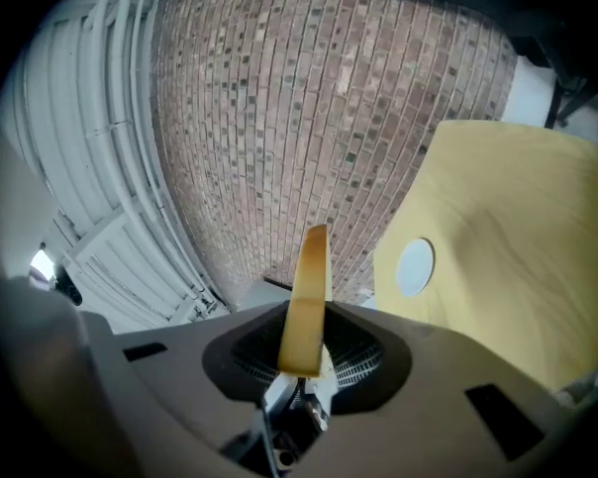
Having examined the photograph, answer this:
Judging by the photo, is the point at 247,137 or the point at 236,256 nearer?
the point at 247,137

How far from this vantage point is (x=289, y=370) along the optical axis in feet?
0.238

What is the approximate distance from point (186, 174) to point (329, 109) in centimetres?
119.0

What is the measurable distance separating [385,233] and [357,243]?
34.0 centimetres

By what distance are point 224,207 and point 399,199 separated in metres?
1.222

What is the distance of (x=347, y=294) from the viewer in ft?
4.632

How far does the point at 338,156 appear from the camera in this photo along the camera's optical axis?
2.106ft

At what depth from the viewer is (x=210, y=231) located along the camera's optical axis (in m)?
1.445

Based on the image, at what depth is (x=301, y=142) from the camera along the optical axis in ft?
2.122

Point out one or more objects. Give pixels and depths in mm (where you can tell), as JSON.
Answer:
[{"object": "plate", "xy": [416, 265], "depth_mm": 326}, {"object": "slice", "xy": [306, 290]}]

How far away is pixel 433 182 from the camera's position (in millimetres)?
327

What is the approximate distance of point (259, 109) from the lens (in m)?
0.586

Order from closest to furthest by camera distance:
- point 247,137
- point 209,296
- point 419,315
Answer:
point 419,315 → point 247,137 → point 209,296

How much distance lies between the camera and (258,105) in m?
0.573

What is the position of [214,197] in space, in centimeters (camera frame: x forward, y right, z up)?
(109.7, -68.4, 33.0)

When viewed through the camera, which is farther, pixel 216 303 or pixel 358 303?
pixel 216 303

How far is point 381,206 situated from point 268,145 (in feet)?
2.253

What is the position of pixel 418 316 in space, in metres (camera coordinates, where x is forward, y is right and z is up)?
(0.265, 0.271, -0.181)
